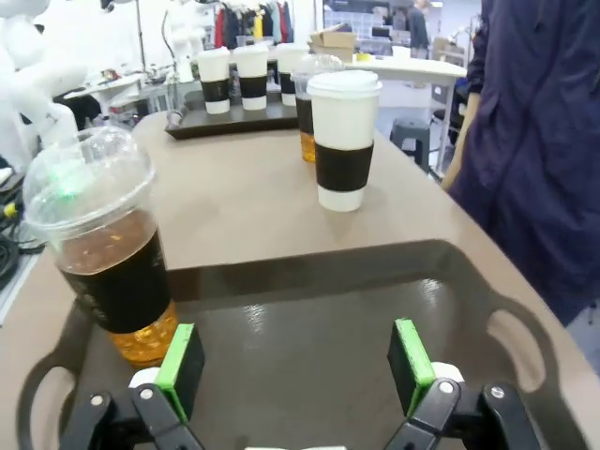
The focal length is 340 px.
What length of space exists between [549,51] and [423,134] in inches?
83.03

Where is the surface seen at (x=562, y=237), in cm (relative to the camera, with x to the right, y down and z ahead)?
(36.9, 0.5, 37.8)

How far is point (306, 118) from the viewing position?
20.68 inches

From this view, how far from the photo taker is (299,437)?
0.200 meters

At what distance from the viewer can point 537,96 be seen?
1.204ft

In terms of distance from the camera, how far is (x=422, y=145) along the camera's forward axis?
2360mm

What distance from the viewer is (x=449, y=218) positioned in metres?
0.424

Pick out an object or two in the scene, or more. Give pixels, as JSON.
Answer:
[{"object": "clear cup", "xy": [102, 249]}]

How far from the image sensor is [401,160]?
22.73 inches

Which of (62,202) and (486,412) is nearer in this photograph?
(486,412)

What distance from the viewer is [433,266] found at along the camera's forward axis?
1.091 feet

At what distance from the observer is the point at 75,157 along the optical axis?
0.155m

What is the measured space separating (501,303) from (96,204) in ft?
1.026

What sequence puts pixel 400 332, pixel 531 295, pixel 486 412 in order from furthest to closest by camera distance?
pixel 531 295, pixel 400 332, pixel 486 412

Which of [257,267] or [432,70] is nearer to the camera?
[257,267]

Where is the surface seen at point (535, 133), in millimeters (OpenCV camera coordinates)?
(337, -144, 391)

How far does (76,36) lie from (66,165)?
267.3cm

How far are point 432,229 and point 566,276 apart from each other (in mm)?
235
